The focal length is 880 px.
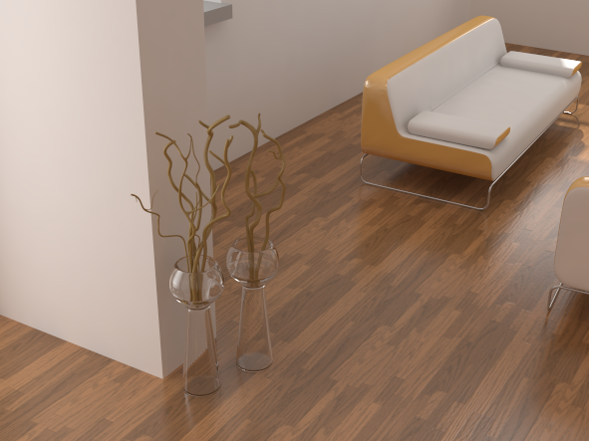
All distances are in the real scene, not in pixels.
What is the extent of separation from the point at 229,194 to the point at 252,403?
6.43 feet

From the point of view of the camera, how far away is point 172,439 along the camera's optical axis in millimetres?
3185

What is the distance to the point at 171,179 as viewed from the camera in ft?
10.1

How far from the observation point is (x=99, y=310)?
11.7 ft

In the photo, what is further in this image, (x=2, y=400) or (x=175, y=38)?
(x=2, y=400)

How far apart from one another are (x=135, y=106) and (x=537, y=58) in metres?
4.07

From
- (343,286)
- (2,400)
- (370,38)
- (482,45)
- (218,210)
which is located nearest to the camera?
(2,400)

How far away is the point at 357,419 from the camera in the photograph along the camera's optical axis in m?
3.28

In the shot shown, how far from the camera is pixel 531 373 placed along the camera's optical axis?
354cm

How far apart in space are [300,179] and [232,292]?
1.38 metres

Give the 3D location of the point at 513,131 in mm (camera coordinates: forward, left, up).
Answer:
(5139, -1290, 522)

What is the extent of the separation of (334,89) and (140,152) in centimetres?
358

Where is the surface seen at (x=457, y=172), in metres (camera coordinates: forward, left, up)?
(4.97, -0.93, 0.27)

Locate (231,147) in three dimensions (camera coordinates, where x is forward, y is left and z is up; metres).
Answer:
(5.56, 0.39, 0.45)

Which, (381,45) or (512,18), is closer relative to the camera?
(381,45)

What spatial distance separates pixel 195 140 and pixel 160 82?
320mm

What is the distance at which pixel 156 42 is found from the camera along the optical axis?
9.87 ft

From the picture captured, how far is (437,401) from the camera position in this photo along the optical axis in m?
3.37

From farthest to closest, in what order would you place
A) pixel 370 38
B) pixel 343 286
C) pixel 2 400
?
pixel 370 38, pixel 343 286, pixel 2 400

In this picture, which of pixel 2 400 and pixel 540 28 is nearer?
pixel 2 400

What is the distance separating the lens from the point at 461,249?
178 inches

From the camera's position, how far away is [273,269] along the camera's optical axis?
336cm

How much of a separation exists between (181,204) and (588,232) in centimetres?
174
